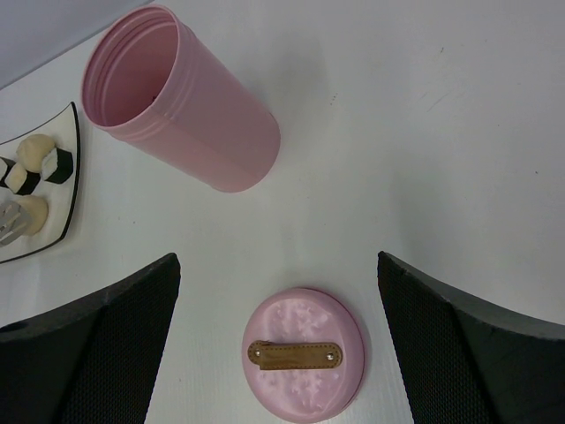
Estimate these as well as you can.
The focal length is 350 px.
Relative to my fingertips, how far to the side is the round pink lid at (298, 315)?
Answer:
1.7 centimeters to the right
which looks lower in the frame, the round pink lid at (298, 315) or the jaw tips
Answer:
the round pink lid at (298, 315)
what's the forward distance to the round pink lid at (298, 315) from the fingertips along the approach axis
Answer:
4.0 centimeters
